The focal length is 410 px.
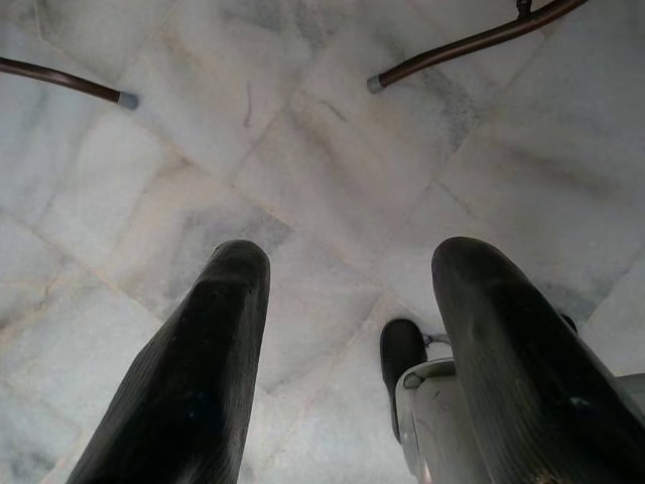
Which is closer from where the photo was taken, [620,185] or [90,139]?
[620,185]

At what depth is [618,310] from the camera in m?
0.627

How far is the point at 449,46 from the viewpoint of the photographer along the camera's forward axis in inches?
22.50

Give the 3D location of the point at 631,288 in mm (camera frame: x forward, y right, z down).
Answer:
(627, 482, 75)

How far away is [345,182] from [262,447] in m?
0.448

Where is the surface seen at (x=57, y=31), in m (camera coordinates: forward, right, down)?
(0.740, -0.474, -0.377)

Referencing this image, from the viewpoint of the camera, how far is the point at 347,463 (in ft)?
2.098

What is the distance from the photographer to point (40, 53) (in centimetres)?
74.0

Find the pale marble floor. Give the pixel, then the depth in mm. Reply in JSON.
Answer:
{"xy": [302, 151], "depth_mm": 685}

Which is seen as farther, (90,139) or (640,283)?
(90,139)

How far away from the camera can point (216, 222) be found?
2.261ft

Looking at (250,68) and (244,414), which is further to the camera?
(250,68)

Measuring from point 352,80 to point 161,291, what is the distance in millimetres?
479

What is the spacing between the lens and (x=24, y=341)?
70.7cm

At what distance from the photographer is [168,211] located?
69.8cm

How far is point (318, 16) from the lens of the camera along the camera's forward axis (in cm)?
69.9

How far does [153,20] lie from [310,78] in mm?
303

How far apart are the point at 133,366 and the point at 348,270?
603 millimetres
